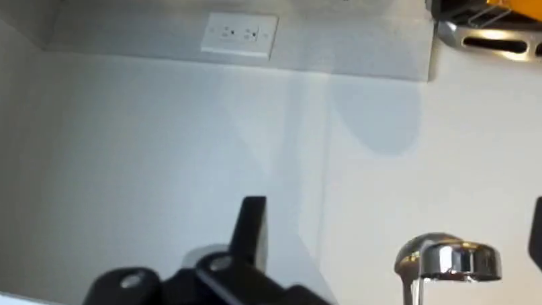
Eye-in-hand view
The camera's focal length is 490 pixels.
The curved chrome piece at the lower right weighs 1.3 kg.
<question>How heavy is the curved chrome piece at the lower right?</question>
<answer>It weighs 1.3 kg.</answer>
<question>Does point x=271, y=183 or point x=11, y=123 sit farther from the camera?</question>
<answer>I'd go with point x=11, y=123.</answer>
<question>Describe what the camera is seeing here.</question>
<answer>A black gripper reaches over a pale, mostly empty surface, with a grey panel along the top and shiny metal items toward the right side.</answer>
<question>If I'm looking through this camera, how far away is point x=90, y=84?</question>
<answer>Roughly 92.3 centimetres.</answer>
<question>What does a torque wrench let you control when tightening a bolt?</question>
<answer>It lets you control how much torque is applied to the bolt.</answer>
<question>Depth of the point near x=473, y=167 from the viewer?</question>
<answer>Its depth is about 72.0 centimetres.</answer>
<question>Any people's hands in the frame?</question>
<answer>No, there are no hands in view.</answer>
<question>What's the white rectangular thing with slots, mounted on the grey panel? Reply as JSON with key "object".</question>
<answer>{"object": "electrical outlet"}</answer>
